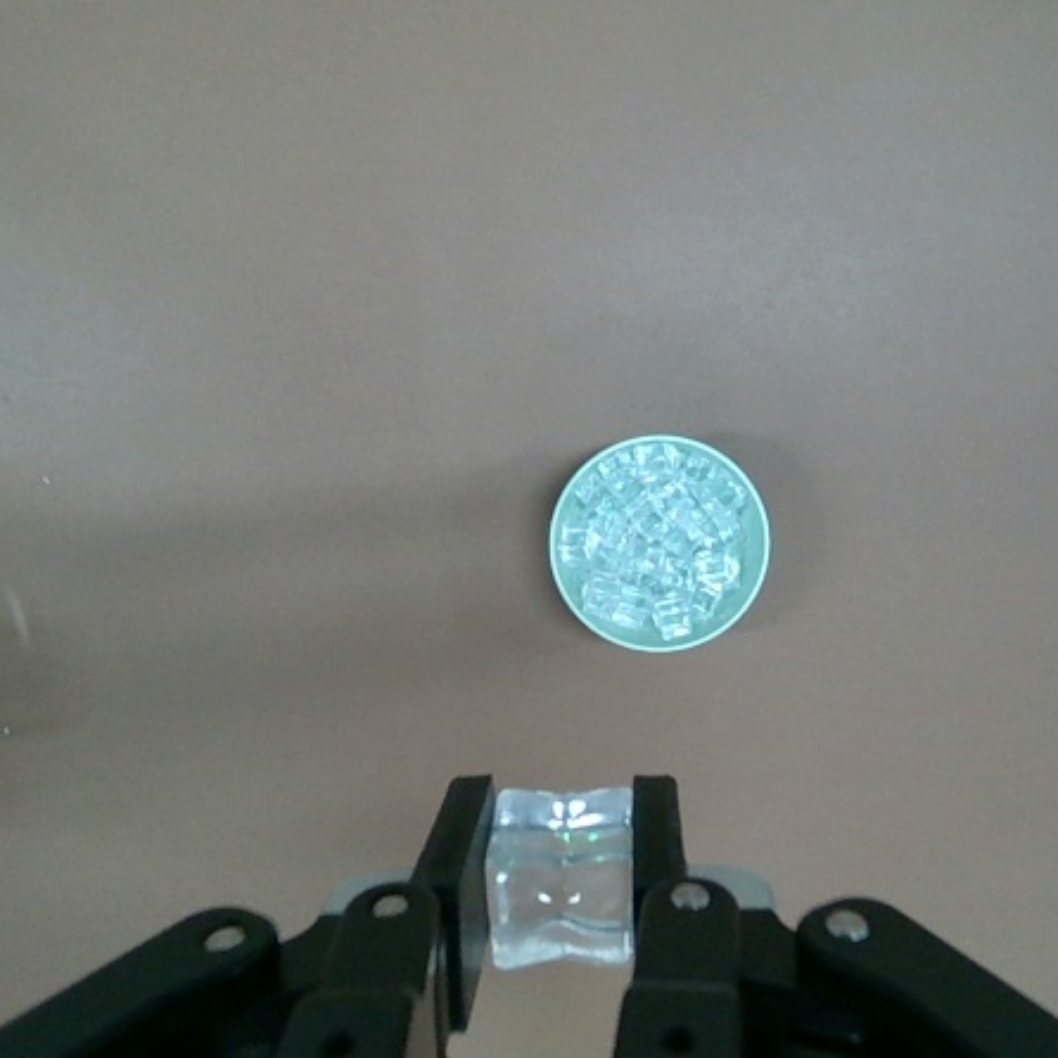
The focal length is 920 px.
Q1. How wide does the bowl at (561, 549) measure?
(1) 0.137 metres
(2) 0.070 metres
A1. 1

